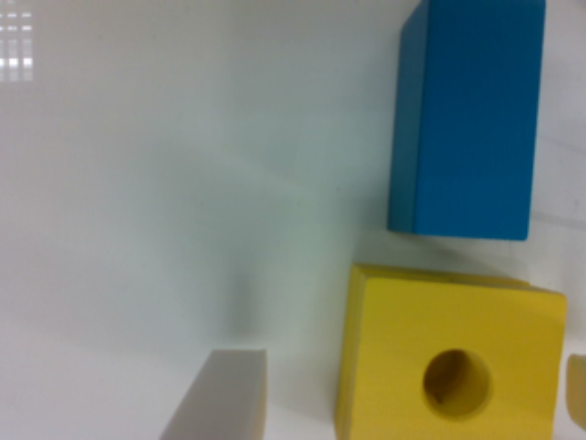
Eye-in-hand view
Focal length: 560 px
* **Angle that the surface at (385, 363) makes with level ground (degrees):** 3
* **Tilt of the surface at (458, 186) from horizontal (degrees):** 2
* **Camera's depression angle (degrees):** 87
